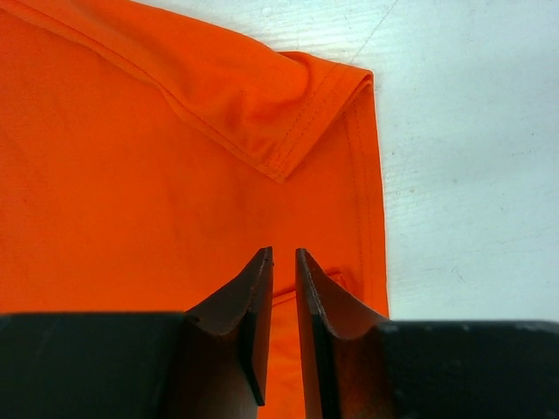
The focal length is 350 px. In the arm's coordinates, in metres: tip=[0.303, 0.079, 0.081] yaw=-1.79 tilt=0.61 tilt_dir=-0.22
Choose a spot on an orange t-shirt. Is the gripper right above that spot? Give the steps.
Orange t-shirt: at (171, 147)
Where the gripper would land: (284, 212)
Offset right in the picture ~ -0.068 m
Offset up in the picture ~ 0.041 m
Picture right, in the arm's axes = (cos(yaw), sin(yaw)) = (cos(-1.79), sin(-1.79)) = (-0.217, -0.976)
Picture up, in the arm's axes = (-sin(yaw), cos(yaw)) = (0.976, -0.217)
Move = offset right * picture right + offset up * picture up = -0.068 * (-0.217, -0.976) + 0.041 * (0.976, -0.217) = (0.055, 0.057) m
Target = tip + move = (0.303, 0.079) + (0.055, 0.057) = (0.358, 0.136) m
Length of the move = sqrt(0.055**2 + 0.057**2) = 0.079 m
Lined up (within 0.02 m)? 0.079 >= 0.02, so no
